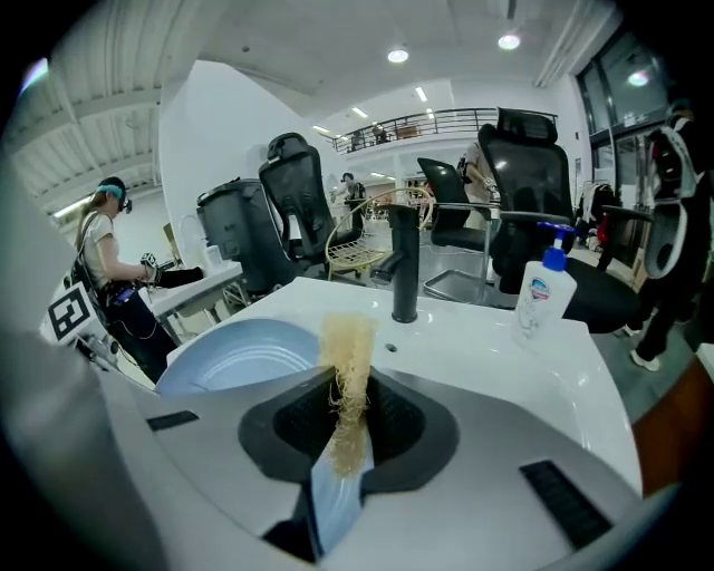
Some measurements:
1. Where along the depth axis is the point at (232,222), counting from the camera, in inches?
It's 40 in away.
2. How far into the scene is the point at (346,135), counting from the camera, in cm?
Roughly 373 cm.
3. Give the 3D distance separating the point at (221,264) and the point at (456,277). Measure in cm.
roughly 167 cm
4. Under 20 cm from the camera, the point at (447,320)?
No.
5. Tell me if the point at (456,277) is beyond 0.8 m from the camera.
Yes.
